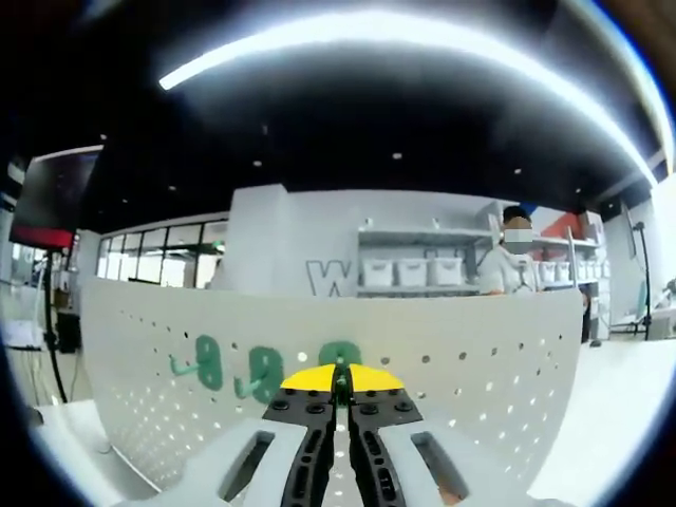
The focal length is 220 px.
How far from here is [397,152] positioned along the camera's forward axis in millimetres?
2219

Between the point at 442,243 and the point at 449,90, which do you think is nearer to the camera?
the point at 449,90

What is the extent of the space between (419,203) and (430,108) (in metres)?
1.30

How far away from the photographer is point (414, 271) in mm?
1973

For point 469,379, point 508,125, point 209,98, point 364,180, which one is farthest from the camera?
point 364,180

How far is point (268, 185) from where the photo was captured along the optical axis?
9.225ft

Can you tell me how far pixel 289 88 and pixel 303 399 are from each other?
2.13 metres

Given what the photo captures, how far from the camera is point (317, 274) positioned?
8.629 feet

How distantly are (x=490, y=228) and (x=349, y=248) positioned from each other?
5.427ft

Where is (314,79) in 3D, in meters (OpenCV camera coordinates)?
(-0.229, -1.511, 1.389)

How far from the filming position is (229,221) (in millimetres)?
2707

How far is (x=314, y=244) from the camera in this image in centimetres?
271.2

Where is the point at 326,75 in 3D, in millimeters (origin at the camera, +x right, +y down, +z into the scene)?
(-121, -1519, 1350)

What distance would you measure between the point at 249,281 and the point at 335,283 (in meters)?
1.03

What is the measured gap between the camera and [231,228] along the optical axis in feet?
8.79

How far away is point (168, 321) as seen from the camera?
14.8 centimetres

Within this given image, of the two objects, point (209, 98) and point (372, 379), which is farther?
point (209, 98)

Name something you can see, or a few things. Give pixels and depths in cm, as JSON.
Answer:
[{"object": "seated green hooks", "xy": [268, 370], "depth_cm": 13.2}]
